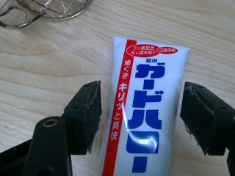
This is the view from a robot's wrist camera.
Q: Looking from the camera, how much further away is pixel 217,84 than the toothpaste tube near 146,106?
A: The gap is 3.2 cm.
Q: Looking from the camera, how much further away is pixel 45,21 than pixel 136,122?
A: The gap is 5.6 cm.
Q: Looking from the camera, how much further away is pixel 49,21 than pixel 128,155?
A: The gap is 6.4 cm.
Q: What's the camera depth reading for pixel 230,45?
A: Estimated at 13.7 cm.
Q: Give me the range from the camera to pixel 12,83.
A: Pixel 12,83 sits about 13.2 cm away.
